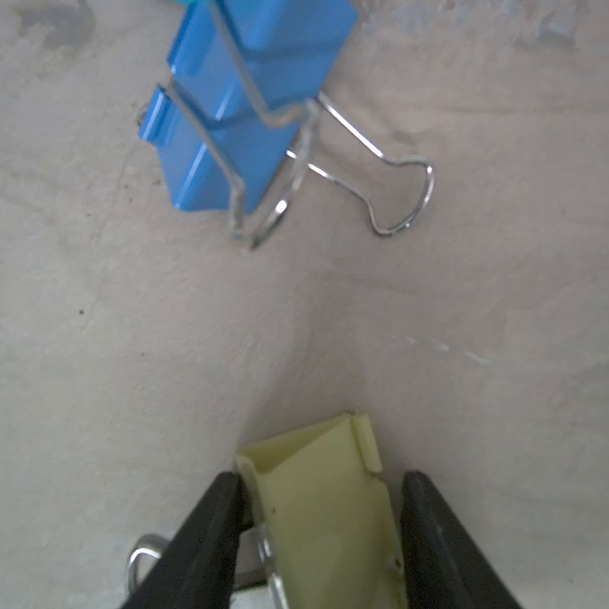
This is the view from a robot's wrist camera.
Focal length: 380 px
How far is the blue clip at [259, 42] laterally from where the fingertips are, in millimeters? About 13 millimeters left.
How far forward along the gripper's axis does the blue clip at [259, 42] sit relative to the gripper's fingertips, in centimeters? 1.9 centimeters in the pointing direction.
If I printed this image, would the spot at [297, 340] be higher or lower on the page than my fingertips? In the image, the spot at [297, 340] appears higher than the fingertips.
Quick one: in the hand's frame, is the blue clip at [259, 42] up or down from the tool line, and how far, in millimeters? Shift 93 millimeters up.
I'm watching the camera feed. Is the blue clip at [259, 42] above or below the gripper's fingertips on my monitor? In the camera image, the blue clip at [259, 42] is above the gripper's fingertips.
